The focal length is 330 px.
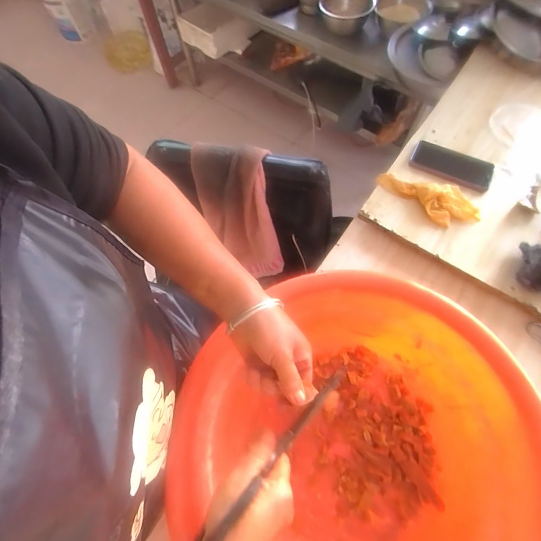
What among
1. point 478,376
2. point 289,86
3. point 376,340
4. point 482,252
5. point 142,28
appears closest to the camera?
point 478,376

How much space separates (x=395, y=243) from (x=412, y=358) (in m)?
0.236

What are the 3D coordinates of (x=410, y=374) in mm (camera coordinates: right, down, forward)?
(230, 171, 540)

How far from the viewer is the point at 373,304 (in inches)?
18.86

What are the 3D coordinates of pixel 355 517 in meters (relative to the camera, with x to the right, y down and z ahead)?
(0.124, 0.364, 0.483)

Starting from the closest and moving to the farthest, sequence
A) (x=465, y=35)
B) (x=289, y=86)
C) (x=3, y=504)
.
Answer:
(x=3, y=504)
(x=465, y=35)
(x=289, y=86)

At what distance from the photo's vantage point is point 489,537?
0.387 meters

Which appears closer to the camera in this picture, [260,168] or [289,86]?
[260,168]

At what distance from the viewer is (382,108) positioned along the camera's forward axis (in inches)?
49.63

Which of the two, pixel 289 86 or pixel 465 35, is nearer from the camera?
pixel 465 35

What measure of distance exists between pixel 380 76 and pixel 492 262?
0.837 meters

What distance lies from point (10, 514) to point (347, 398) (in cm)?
47.4

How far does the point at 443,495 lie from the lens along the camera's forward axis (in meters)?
0.462

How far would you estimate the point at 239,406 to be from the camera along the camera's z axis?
0.497 meters

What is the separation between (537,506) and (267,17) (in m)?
1.633

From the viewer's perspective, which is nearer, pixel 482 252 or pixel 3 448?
pixel 3 448

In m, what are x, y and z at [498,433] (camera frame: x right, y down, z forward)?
(0.289, 0.206, 0.417)

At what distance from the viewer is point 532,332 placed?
59.2 cm

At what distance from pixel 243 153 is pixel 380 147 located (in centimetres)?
140.9

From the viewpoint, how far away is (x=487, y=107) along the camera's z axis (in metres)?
0.815

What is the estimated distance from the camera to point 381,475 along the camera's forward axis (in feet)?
1.584

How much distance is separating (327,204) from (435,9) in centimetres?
95.6

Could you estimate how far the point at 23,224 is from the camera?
0.178 m
